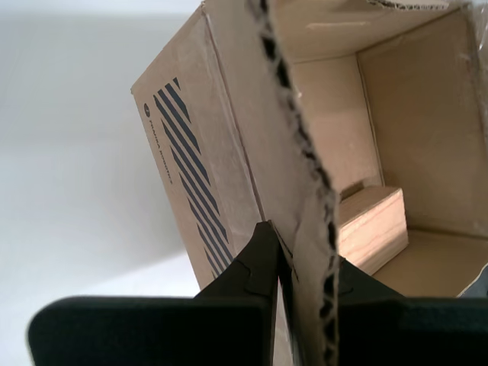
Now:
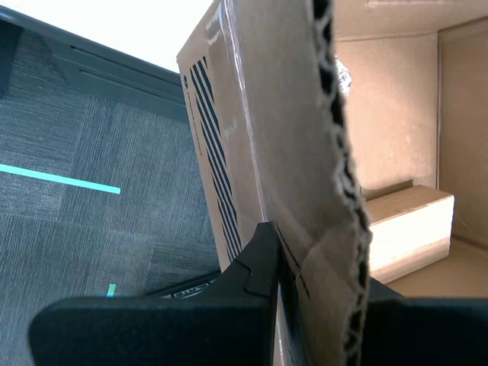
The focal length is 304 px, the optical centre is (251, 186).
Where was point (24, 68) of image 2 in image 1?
out of view
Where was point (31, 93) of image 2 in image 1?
out of view
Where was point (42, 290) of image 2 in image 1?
out of view
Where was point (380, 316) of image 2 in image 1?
on the gripper
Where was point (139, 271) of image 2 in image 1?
hidden
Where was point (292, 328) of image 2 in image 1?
on the gripper
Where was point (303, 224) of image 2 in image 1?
moved
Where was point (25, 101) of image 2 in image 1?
out of view
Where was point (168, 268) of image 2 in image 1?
hidden
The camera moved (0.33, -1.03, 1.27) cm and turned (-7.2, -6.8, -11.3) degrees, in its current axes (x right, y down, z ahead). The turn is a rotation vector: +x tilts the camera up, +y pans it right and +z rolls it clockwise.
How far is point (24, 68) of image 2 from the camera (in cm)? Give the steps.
Same point in image 1: out of view, so can't triangulate
Depth ≈ 75.9 cm
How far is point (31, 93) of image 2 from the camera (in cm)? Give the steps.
Same point in image 1: out of view, so can't triangulate
Depth ≈ 75.7 cm
